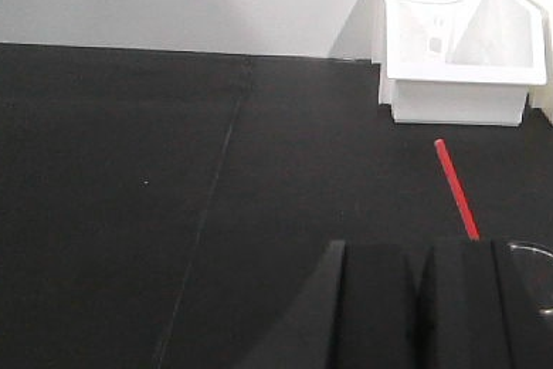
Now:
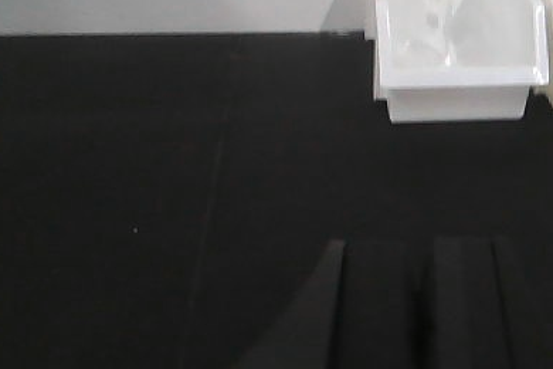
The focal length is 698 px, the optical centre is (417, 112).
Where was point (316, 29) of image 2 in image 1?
[325, 55]
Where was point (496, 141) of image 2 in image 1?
[496, 138]
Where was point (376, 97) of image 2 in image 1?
[381, 102]
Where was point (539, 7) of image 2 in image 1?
[537, 15]
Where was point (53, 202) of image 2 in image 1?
[67, 159]
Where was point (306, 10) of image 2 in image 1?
[316, 35]
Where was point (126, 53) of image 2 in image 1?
[144, 61]
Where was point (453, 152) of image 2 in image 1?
[453, 144]
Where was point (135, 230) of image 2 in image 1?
[146, 183]
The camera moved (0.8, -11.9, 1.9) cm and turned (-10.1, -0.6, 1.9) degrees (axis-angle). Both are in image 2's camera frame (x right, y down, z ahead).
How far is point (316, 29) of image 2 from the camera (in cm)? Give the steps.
Match in image 1: (325, 55)
Lens distortion: small
Corrected for the turn = (325, 55) rotated by (10.1, 0.6, -1.9) degrees = (326, -69)
Parallax in y = -69 − 29 = -98 px
Pixels from centre = -69 − 112 = -181 px
Depth = (focal length × move down − pixels from centre × move ahead) / parallax = (698 × (-11.9) − (-181) × 1.9) / (-98) = (-8306.2 − (-343.9)) / (-98) = -7962.3 / (-98) = 81.2 cm
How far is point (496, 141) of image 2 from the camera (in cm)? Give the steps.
Match in image 1: (496, 138)
Lens distortion: small
Corrected for the turn = (496, 138) rotated by (10.1, 0.6, -1.9) degrees = (503, 11)
Parallax in y = 11 − 141 = -130 px
Pixels from centre = 11 − 112 = -101 px
Depth = (focal length × move down − pixels from centre × move ahead) / parallax = (698 × (-11.9) − (-101) × 1.9) / (-130) = (-8306.2 − (-191.9)) / (-130) = -8114.3 / (-130) = 62.4 cm
